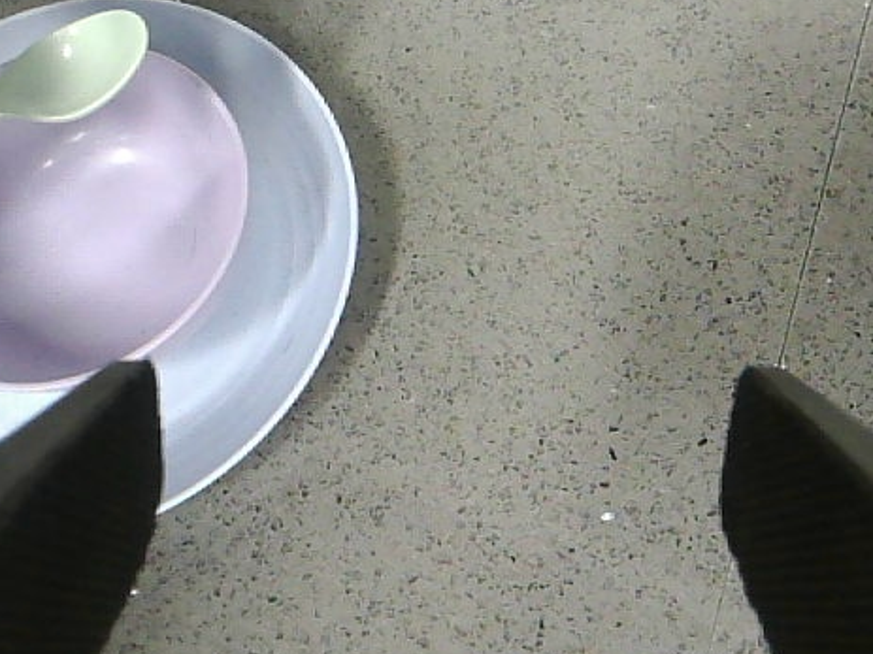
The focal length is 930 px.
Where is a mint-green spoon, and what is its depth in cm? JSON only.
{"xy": [72, 68], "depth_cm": 31.6}
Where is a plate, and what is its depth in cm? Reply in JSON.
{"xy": [236, 368], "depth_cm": 36.6}
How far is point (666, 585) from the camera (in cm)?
33.2
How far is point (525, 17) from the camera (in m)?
0.435
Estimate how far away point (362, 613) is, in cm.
33.5
